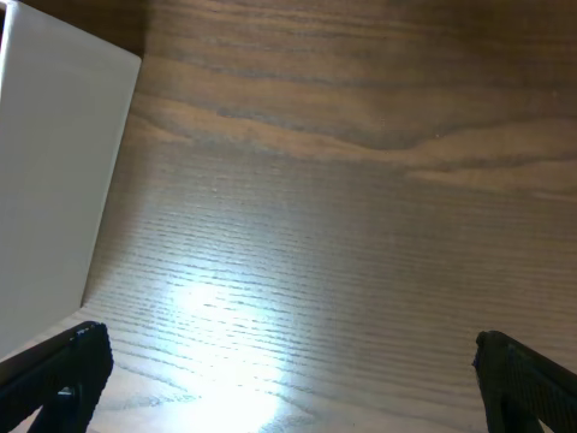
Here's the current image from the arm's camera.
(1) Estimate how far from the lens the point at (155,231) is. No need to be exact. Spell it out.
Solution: two hundred seventy-one millimetres
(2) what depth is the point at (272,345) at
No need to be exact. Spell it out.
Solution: two hundred seventy-five millimetres
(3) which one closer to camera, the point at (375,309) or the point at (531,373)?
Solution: the point at (531,373)
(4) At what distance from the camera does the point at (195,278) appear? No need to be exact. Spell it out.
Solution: two hundred seventy-three millimetres
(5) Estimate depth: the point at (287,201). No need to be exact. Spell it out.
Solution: two hundred fifty-eight millimetres
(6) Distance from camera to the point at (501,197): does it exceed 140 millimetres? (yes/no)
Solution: yes
